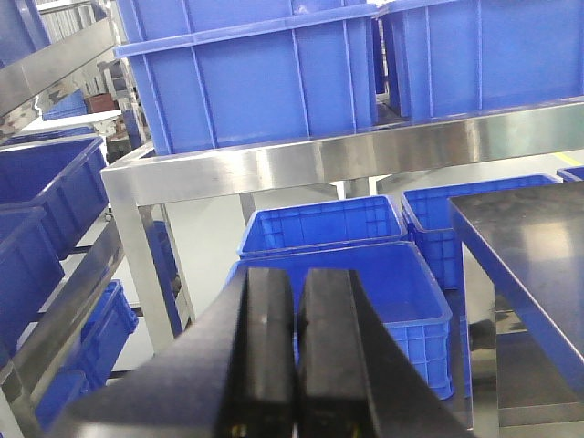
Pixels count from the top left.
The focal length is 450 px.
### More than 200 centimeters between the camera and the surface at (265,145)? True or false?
false

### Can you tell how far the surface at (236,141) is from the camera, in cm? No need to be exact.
approx. 64 centimeters

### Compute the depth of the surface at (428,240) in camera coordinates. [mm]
approx. 1049 millimeters

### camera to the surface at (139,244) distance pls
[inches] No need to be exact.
approx. 25 inches

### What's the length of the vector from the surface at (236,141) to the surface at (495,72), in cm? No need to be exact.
approx. 36 centimeters

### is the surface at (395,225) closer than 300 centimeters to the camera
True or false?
true

